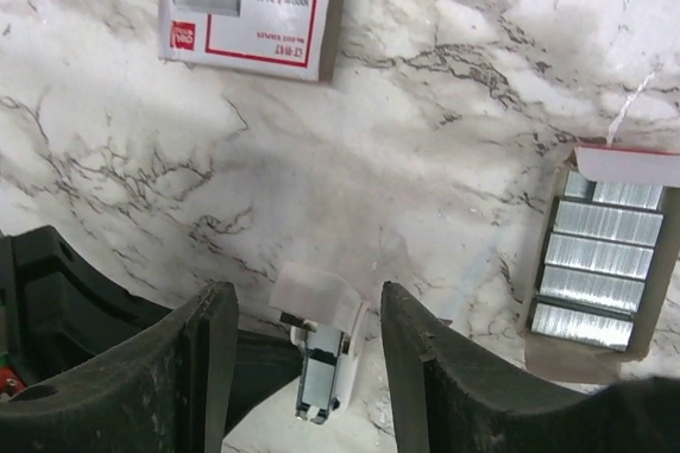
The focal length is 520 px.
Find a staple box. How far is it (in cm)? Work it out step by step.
Location: (246, 24)
Edge pixels: (158, 10), (338, 30)
Apparent size = sqrt((338 - 158)^2 + (30 - 10)^2) = 181 px
Actual size ≈ 7.1 cm
Distance = focal length * actual size / apparent size = 520 * 7.1 / 181 = 20.4 cm
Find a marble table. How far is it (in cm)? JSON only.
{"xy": [484, 81], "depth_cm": 18.7}
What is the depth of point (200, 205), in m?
0.235
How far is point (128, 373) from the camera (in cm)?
8.1
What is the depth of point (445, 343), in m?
0.096
